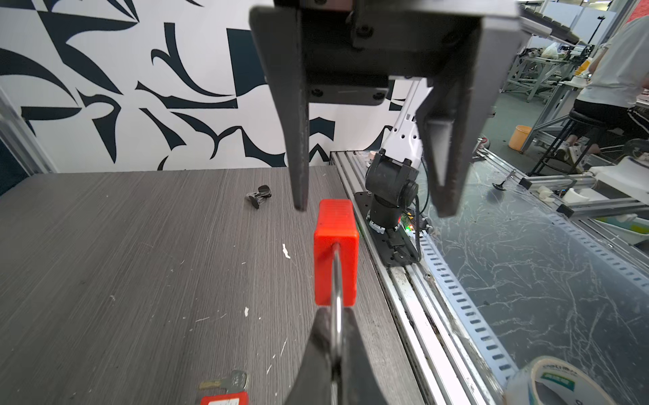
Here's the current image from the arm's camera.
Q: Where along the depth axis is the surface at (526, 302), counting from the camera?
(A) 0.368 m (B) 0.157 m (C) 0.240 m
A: A
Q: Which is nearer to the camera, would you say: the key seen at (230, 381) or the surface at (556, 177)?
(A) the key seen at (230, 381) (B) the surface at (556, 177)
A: A
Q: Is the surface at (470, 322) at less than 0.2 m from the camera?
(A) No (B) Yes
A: A
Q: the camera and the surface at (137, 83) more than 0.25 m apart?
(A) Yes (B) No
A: A
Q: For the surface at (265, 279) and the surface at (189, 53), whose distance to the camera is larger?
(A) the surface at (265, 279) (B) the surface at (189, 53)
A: B
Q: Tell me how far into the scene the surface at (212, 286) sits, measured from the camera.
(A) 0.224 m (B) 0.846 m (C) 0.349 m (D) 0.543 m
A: C
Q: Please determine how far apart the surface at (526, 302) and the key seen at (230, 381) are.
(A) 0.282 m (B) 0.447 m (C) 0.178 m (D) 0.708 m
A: B
